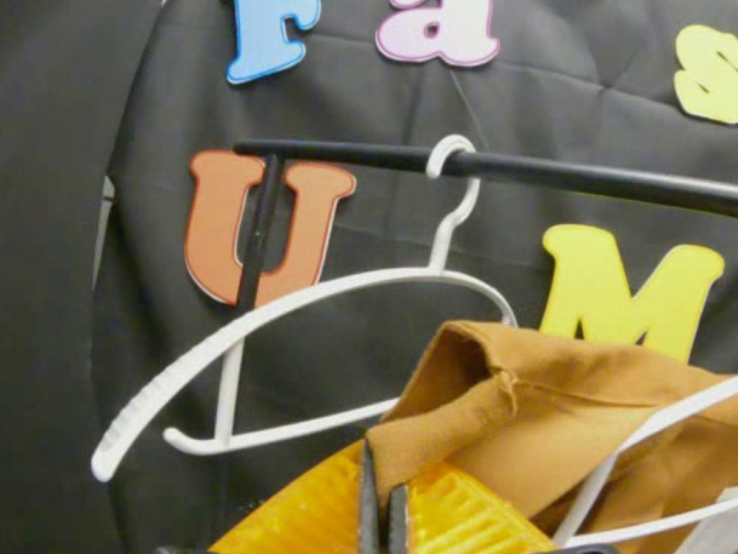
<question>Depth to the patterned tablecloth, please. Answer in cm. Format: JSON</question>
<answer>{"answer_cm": null}</answer>
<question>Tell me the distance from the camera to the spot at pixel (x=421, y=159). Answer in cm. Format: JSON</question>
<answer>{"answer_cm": 25}</answer>
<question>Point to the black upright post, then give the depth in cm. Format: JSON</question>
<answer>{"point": [254, 233], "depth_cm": 35}</answer>
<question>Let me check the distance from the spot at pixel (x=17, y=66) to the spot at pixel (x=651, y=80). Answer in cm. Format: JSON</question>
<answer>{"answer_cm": 109}</answer>
